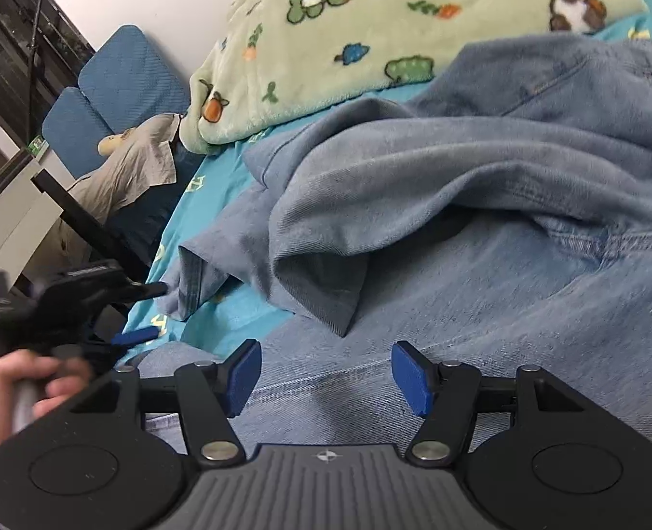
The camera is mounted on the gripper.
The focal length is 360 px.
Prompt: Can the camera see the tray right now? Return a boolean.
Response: False

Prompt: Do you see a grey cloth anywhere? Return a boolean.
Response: True

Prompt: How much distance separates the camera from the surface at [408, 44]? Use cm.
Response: 43.3cm.

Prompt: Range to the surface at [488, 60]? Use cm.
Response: 24.5cm.

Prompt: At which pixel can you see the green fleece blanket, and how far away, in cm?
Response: [400, 32], 44.2cm

